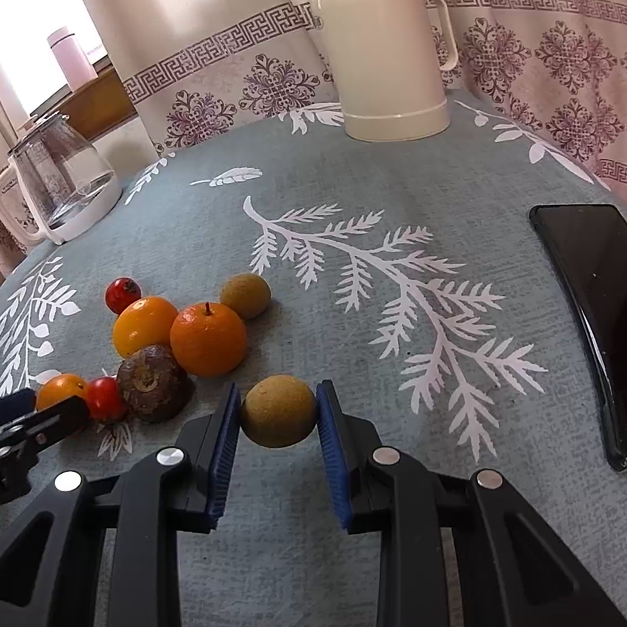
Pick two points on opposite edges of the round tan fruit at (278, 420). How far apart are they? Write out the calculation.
True size ≈ 2.6 cm
Endpoints: (278, 374), (278, 448)
Size in the image = 448 − 374 = 74 px
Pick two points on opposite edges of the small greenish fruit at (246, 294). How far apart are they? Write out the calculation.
True size ≈ 2.8 cm
Endpoints: (227, 280), (267, 309)
Size in the image = √((267 − 227)² + (309 − 280)²) = 49 px
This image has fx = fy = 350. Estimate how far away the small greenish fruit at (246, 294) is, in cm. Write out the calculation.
Distance = focal length × true size / size in the image = 350 × 2.8 / 49 = 20.0 cm
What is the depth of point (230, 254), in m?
0.257
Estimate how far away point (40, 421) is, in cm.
13.8
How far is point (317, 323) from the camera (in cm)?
18.1
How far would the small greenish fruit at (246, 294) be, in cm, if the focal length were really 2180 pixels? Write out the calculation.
Distance = focal length × true size / size in the image = 2180 × 2.8 / 49 = 124.6 cm
